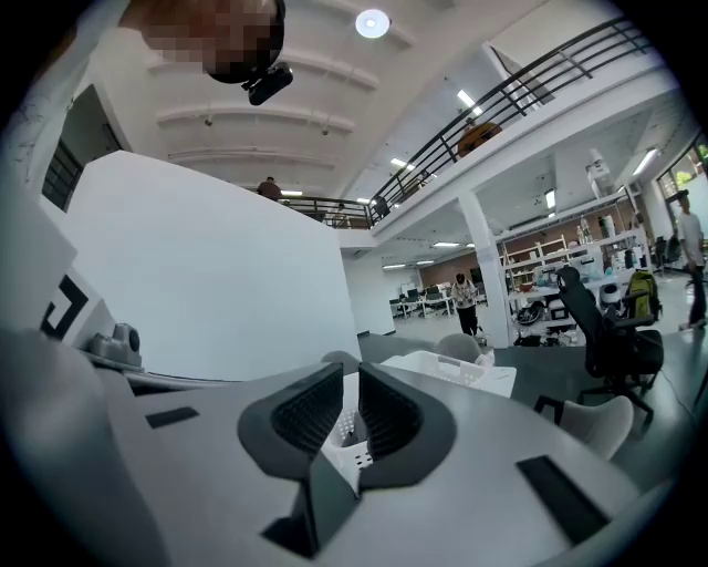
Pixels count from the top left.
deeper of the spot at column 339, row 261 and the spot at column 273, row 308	The spot at column 339, row 261
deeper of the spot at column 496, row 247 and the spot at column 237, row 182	The spot at column 237, row 182
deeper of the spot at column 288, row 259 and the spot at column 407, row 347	The spot at column 407, row 347
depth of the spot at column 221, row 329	1.09m
